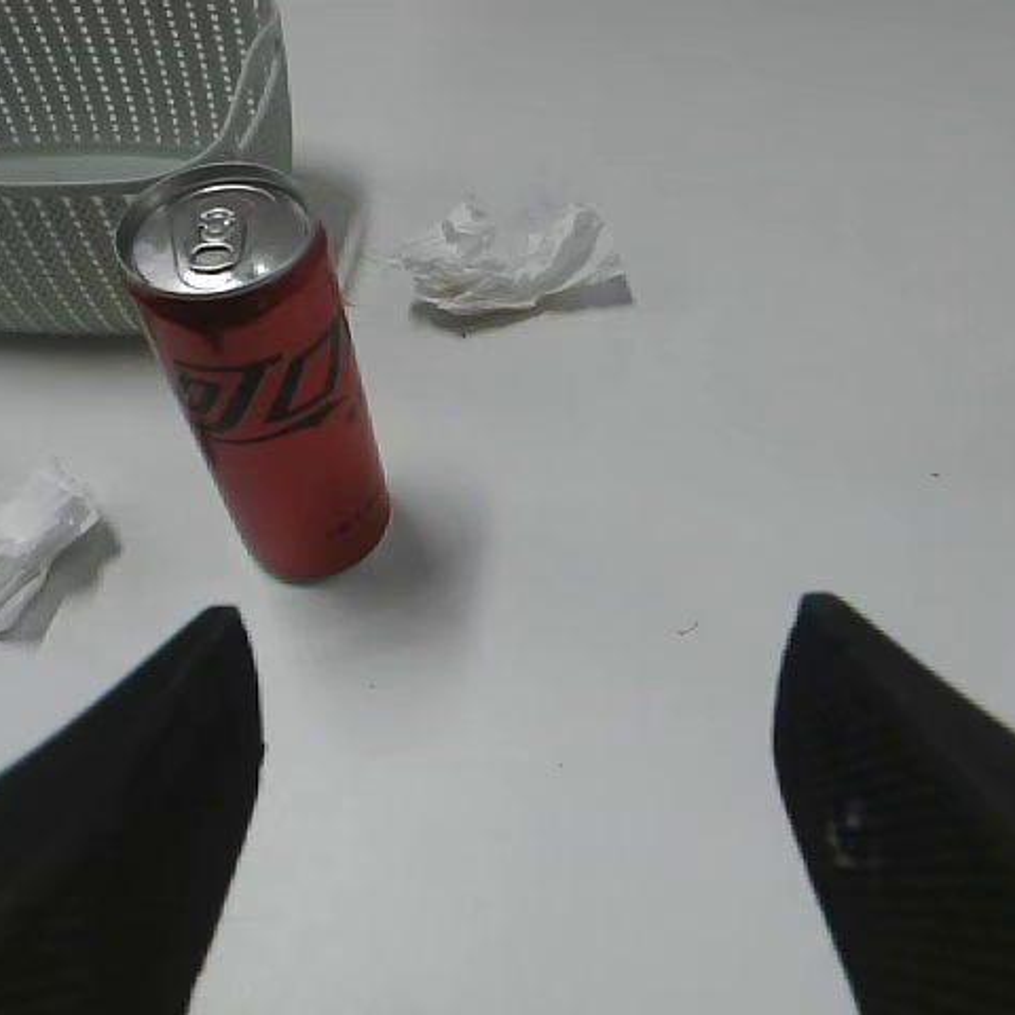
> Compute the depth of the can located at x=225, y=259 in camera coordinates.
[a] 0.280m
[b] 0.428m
a
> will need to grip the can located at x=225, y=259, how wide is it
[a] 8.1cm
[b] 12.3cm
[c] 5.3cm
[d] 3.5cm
c
